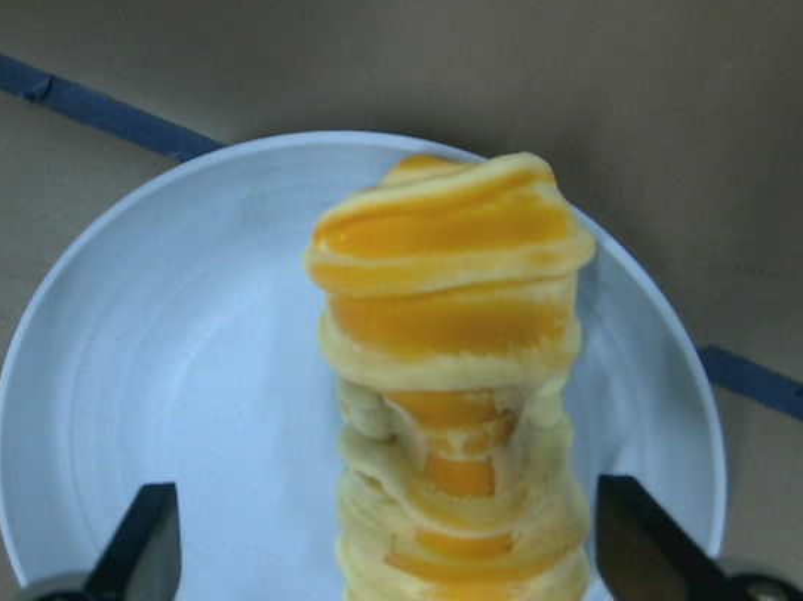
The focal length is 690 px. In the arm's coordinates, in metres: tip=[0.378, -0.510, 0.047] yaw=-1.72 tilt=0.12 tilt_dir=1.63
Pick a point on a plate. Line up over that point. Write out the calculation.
Plate: at (162, 363)
Going straight down, the gripper lands at: (384, 498)
Offset right in the image ≈ -0.068 m
Offset up in the image ≈ 0.018 m
Image right, in the arm's axes = (cos(yaw), sin(yaw)) = (cos(-1.72), sin(-1.72)) = (-0.149, -0.989)
Image up, in the arm's axes = (-sin(yaw), cos(yaw)) = (0.989, -0.149)
Move = offset right × image right + offset up × image up = -0.068 × (-0.149, -0.989) + 0.018 × (0.989, -0.149) = (0.028, 0.065) m
New position = tip + move = (0.378, -0.510) + (0.028, 0.065) = (0.406, -0.445) m
Distance to move = √(0.028² + 0.065²) = 0.071 m
Lined up before moving (within 0.02 m)? 0.071 ≥ 0.02, so no
